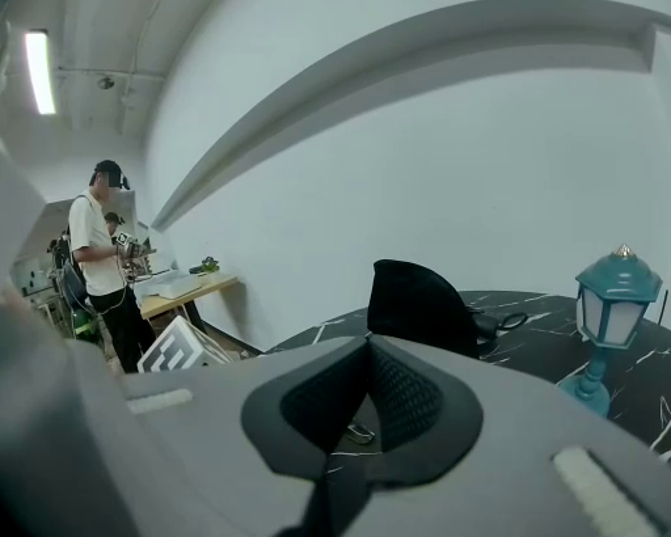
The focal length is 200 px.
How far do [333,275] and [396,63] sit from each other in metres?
0.814

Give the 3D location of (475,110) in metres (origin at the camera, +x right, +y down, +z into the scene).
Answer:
(0.372, -0.426, 0.352)

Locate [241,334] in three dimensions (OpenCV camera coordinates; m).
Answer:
(-0.806, 0.575, 1.653)

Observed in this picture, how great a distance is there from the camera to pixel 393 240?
0.628 metres

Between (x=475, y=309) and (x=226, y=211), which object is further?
(x=226, y=211)

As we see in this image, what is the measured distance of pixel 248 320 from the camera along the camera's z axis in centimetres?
146.3

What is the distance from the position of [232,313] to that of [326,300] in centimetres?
111.8

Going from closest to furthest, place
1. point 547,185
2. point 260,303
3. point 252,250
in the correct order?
1. point 547,185
2. point 252,250
3. point 260,303

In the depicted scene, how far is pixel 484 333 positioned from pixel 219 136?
3.941 feet

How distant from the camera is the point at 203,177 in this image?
4.127 ft

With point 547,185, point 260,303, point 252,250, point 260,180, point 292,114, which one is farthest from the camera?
point 260,303

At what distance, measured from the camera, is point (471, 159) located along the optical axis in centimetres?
41.1

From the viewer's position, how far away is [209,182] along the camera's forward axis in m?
1.251

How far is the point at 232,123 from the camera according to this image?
0.694 meters

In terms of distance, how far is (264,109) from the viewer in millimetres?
625

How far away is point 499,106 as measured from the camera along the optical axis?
30.9cm

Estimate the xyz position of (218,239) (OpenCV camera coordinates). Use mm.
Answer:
(-860, -193, 1363)

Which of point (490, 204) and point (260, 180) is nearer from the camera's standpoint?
point (490, 204)

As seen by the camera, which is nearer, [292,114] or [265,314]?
[292,114]

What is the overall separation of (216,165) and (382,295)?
4.398 ft

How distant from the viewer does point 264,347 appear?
4.840ft

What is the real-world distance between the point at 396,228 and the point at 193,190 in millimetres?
1739

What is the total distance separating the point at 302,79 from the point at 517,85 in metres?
0.662
